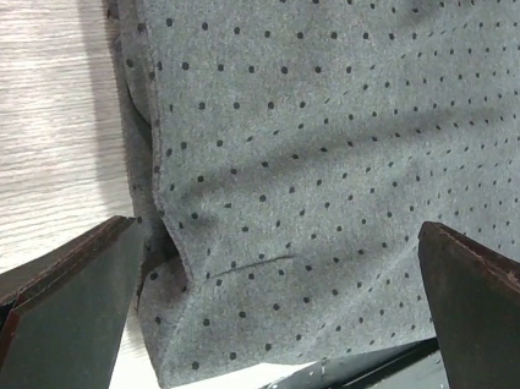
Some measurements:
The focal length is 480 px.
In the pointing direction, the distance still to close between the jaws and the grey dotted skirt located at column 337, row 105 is 15.1 cm.
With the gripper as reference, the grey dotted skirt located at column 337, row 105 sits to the right.
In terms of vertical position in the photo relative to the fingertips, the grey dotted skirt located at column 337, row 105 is further up.
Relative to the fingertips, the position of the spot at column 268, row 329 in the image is lower.
